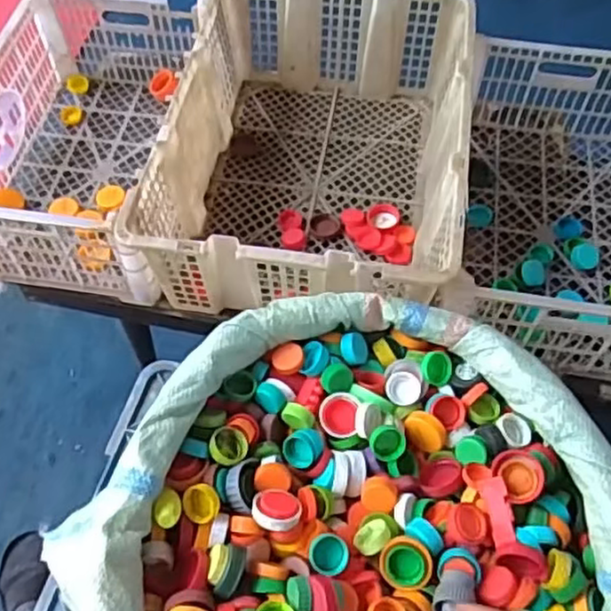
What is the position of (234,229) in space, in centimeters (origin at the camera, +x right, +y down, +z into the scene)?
(-9.3, -10.1, 90.4)

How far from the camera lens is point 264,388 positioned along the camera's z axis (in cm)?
63.6

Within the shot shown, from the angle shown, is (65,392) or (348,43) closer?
(348,43)

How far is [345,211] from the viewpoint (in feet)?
3.01

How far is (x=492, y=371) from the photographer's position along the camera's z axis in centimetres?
63.6

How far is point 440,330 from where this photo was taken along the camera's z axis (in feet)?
2.13

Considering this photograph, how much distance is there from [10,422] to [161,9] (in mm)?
799

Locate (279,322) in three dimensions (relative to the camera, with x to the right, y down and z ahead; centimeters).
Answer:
(-2.5, 1.6, 64.7)

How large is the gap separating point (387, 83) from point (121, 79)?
0.41 metres

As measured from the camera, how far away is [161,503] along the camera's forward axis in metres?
0.57

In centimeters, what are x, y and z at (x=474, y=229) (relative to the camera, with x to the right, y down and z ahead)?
(22.2, -10.0, 90.5)

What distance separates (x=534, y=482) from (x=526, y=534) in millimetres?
41

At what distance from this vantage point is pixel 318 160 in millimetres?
971

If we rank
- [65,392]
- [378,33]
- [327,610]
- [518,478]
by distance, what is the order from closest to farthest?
[327,610], [518,478], [378,33], [65,392]

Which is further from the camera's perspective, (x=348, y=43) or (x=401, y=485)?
(x=348, y=43)

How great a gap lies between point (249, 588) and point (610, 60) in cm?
78.2

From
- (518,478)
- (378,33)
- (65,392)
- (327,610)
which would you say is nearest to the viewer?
(327,610)

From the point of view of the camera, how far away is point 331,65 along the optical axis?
3.348ft

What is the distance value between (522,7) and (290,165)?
1430mm

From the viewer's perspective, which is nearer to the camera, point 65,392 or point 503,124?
point 503,124

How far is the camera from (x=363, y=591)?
22.02 inches

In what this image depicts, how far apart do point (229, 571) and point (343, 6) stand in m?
0.75

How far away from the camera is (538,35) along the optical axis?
198.8 cm
